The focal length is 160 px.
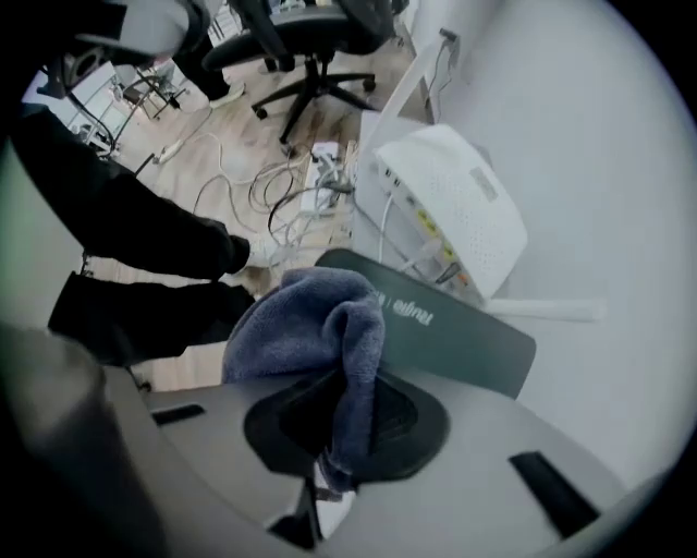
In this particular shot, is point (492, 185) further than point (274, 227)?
No

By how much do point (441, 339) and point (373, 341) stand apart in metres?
0.06

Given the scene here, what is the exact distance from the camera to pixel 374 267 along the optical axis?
0.11 meters

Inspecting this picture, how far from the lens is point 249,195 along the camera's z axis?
0.58 metres

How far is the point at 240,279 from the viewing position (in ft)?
1.80

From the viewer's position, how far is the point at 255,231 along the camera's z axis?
0.57 metres

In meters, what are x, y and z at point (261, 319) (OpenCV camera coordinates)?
(-0.055, 0.025, 0.094)

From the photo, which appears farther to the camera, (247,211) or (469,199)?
(247,211)

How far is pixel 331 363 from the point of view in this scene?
0.09 m

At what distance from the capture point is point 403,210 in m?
0.16

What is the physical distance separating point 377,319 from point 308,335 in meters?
0.04

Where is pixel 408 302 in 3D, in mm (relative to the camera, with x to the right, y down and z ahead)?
(40, 16, 111)

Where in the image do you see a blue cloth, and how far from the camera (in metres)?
(309,326), 0.098 metres

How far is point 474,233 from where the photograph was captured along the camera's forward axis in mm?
129

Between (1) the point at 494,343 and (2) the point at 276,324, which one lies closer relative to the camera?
(2) the point at 276,324

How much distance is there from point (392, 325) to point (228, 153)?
104.4 centimetres

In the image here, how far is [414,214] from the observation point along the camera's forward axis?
14.8 centimetres

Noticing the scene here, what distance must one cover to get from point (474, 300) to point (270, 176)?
772 millimetres
